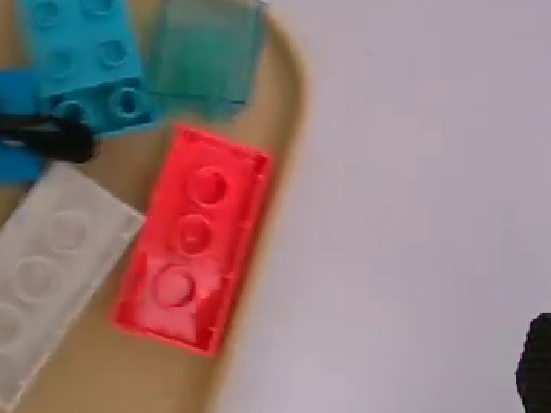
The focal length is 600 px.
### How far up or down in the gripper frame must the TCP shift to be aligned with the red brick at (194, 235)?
down by 0.037 m

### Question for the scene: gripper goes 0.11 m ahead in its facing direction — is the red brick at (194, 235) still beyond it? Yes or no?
no

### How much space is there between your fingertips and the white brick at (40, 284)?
0.097 m

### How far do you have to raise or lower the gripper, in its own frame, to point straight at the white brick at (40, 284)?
down by 0.042 m

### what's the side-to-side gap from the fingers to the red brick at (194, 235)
left by 0.013 m

